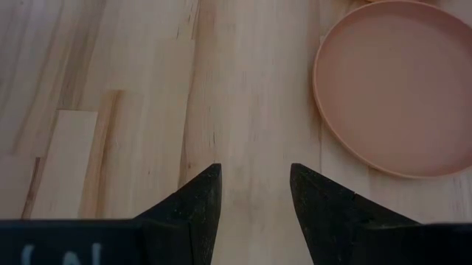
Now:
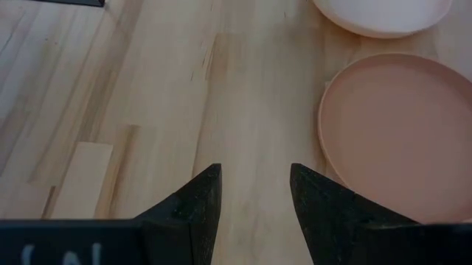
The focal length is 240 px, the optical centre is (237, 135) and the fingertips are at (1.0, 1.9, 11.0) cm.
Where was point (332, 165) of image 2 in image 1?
[330, 125]
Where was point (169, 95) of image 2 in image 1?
[153, 56]
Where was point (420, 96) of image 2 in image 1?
[419, 48]
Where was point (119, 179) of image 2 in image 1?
[108, 145]
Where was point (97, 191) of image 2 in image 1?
[85, 160]
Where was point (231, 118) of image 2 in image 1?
[222, 79]
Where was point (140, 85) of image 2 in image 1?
[122, 47]
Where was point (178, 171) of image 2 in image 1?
[169, 136]
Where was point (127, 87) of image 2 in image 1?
[107, 49]
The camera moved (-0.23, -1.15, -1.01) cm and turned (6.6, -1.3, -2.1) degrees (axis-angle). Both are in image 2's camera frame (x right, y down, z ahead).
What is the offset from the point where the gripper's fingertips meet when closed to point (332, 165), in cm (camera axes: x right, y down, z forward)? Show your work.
In image 1: (330, 125)
Lens distortion: small
Corrected for the turn = (330, 125) rotated by (-6.6, 1.3, 2.1) degrees = (336, 156)
Disparity in y = 156 - 165 = -9 px, too small to triangulate
Estimated depth ≈ 23.1 cm
Right of the camera = (x - centre x) · depth / focal length = (332 - 237) · 23.1 / 240 = 9.1 cm
Down from the camera = (y - centre y) · depth / focal length = (165 - 135) · 23.1 / 240 = 2.9 cm
From the fingertips = (right, down, depth) - fingertips = (9.1, 2.9, 23.1) - (1.0, 1.9, 11.0) = (8.1, 1.0, 12.1) cm
Between the fingers? no
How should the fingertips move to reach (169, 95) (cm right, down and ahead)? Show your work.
In image 1: (153, 56)
Lens distortion: small
Corrected for the turn = (153, 56) rotated by (-6.6, 1.3, 2.1) degrees = (164, 83)
Disparity in y = 83 - 95 = -12 px
Pixels from centre = 83 - 135 = -52 px
Depth = (focal length · move down - pixels from centre · move ahead) / disparity = (240 · (-1.15) - (-52) · (-1.01)) / (-12) = (-276 - 52.52) / (-12) = -328.52 / (-12) = 27.4 cm
Right of the camera ≈ -7.9 cm
Down from the camera ≈ -4.6 cm
From the fingertips = (right, down, depth) - fingertips = (-7.9, -4.6, 27.4) - (1.0, 1.9, 11.0) = (-8.9, -6.5, 16.4) cm
Between the fingers? no
